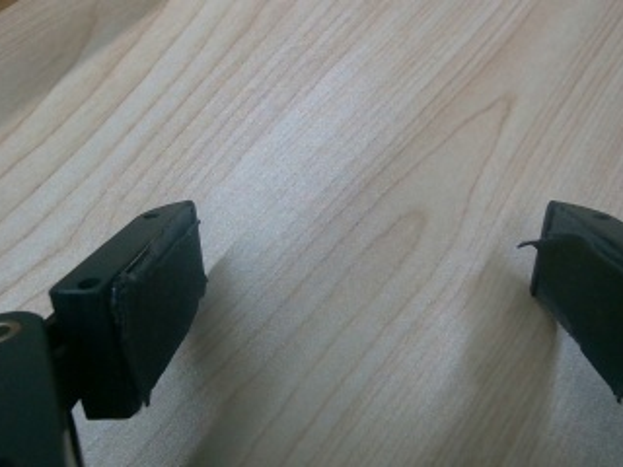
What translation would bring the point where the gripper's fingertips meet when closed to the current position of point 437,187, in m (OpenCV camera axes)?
(0.017, -0.014, 0.000)

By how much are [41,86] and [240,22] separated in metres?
0.064

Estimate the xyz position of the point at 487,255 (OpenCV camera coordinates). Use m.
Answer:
(0.044, 0.006, 0.102)

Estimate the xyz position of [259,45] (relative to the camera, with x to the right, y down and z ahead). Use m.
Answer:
(-0.016, -0.060, 0.136)

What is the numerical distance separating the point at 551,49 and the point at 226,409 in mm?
141

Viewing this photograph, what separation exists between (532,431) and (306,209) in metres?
0.072

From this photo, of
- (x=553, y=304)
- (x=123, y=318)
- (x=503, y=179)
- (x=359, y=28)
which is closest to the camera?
(x=123, y=318)

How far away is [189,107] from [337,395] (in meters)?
0.090

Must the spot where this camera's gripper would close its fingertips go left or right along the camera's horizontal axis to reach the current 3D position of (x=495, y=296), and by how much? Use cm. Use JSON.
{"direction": "right", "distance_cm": 2.7}

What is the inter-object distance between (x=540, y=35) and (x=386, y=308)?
0.105m

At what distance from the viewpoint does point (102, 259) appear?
70mm

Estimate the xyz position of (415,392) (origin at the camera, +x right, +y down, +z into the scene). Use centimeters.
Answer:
(2.3, 3.4, 9.0)

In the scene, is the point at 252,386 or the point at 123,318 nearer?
the point at 123,318

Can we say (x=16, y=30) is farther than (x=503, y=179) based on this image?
Yes

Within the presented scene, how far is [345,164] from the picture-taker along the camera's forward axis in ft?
0.378

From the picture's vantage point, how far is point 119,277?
66 millimetres

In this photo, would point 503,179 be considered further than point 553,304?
Yes

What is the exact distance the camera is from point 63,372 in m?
0.062

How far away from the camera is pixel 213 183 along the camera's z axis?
115mm

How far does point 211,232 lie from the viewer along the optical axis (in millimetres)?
109

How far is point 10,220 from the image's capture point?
11.3 centimetres

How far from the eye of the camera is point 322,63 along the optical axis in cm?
13.1

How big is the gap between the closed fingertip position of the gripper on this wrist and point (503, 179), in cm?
3.9

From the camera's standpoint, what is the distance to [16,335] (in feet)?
0.204

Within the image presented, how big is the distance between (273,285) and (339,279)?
1.6cm

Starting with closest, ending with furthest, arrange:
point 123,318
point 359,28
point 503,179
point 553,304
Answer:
1. point 123,318
2. point 553,304
3. point 503,179
4. point 359,28

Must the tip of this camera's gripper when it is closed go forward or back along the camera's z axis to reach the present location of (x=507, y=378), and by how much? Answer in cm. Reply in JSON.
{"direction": "back", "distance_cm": 2.1}
